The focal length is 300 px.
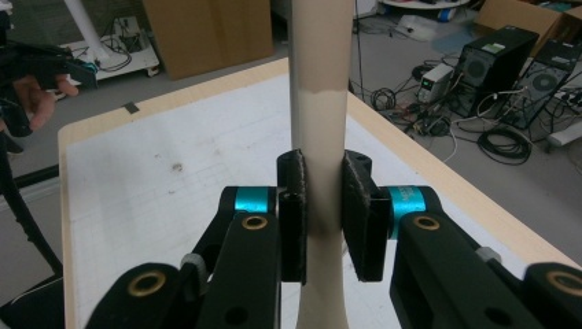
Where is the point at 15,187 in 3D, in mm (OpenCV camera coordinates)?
(-440, 36, 474)

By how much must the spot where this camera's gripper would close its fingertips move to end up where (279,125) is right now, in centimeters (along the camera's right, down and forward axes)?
(-3.0, -8.5, 47.2)

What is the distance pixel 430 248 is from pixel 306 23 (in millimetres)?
61

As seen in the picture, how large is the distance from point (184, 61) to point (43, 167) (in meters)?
1.007

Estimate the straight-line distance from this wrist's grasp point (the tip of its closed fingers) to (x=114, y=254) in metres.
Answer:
0.398

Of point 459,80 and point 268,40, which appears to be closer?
point 459,80

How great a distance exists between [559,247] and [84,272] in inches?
58.21

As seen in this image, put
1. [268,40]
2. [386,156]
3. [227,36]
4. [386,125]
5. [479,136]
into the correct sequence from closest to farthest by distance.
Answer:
[386,156] < [386,125] < [479,136] < [227,36] < [268,40]

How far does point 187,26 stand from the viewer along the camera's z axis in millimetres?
1834

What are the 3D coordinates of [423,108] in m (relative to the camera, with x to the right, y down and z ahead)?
(0.754, -0.317, 1.681)

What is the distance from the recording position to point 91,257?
0.402 metres

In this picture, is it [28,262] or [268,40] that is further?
[268,40]

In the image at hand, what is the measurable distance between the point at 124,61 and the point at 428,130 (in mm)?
1978

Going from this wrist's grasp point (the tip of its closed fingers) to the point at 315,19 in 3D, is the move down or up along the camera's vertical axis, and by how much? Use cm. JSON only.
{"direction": "up", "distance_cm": 4.5}

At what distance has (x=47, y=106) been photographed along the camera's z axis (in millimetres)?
370

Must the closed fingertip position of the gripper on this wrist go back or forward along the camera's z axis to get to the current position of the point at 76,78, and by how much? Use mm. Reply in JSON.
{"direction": "forward", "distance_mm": 251}

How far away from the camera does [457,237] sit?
6.3cm

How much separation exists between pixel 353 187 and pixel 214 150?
481mm

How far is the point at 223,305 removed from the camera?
4.7cm

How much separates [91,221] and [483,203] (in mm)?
587

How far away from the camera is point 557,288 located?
5.1 cm

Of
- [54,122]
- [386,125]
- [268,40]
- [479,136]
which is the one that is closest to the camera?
[386,125]

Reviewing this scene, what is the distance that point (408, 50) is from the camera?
7.370 ft

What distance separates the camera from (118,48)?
6.982 ft

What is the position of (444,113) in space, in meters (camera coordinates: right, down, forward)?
(0.871, -0.293, 1.678)

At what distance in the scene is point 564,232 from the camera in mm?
1148

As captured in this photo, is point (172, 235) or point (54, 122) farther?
point (54, 122)
